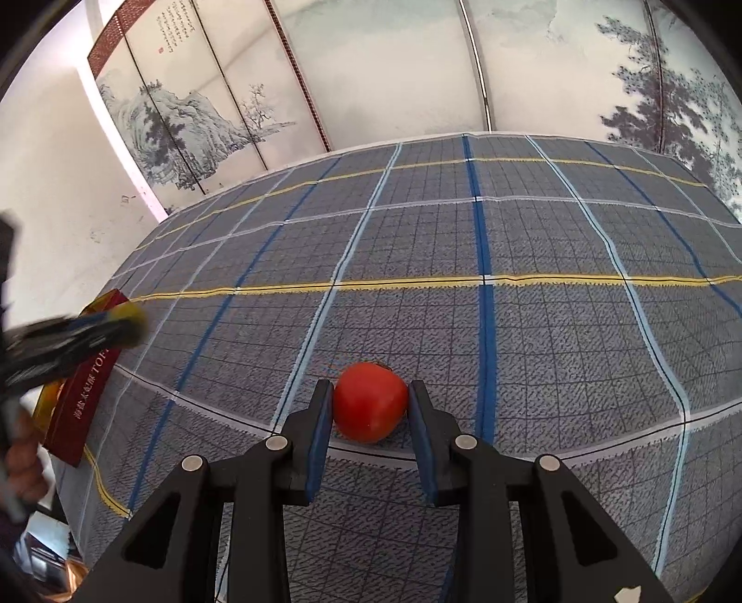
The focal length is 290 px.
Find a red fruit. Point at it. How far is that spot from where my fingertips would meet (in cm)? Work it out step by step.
Where the fingertips would meet: pixel (371, 393), depth ≈ 12.9 cm
Red fruit: pixel (370, 401), depth ≈ 10.3 cm
Forward = object depth − fingertip depth = 10.3 − 12.9 = -2.6 cm
Right of the fingertips ≈ -0.1 cm
Down from the fingertips ≈ -0.4 cm
Straight-line distance = √(forward² + right² + down²) = √((-2.6)² + (-0.1)² + (-0.4)²) = 2.6 cm
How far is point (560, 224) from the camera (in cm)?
18.6
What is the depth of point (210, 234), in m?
0.387
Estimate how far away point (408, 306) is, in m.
0.175
